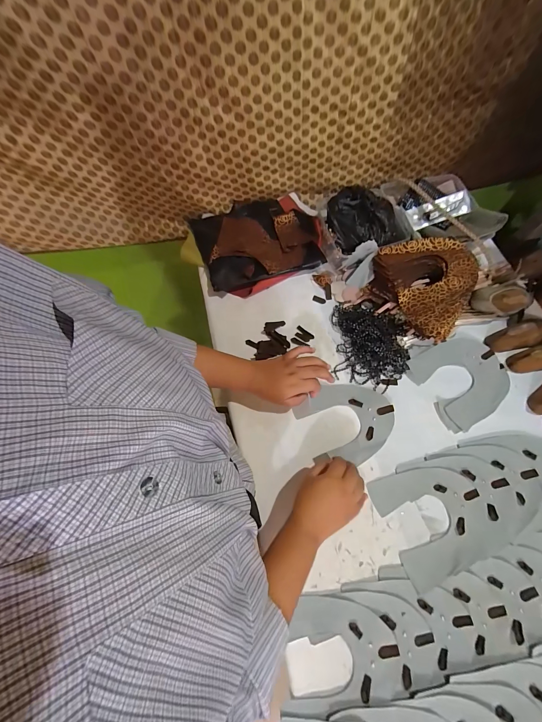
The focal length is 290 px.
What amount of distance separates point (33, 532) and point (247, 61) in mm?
627

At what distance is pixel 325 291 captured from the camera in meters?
0.61

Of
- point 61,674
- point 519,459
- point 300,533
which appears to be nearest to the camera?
point 61,674

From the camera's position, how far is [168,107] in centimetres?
47.2

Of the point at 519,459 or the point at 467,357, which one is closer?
the point at 519,459

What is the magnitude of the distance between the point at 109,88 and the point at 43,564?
60.3 centimetres

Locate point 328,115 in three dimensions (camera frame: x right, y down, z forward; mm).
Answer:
(108, -458, 533)

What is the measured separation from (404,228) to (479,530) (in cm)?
56.7

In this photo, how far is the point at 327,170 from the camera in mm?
650

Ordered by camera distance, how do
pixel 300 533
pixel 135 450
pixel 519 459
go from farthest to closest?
1. pixel 519 459
2. pixel 300 533
3. pixel 135 450

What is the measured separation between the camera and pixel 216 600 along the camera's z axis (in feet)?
0.59

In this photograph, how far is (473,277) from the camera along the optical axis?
1.754 feet

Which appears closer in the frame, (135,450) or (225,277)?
(135,450)

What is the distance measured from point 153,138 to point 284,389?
19.56 inches

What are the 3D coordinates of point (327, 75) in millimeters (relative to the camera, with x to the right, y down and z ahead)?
(95, -480, 481)

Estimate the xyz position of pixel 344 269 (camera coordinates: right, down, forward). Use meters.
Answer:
(0.158, -0.198, 0.617)

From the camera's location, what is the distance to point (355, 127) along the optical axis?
0.56 meters

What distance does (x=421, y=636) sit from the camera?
1.278ft

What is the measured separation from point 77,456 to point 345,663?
45.7cm

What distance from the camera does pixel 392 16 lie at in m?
0.42

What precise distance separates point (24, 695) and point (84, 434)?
0.10 m

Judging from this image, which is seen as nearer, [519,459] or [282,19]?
[282,19]

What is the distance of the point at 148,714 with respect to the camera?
0.13m
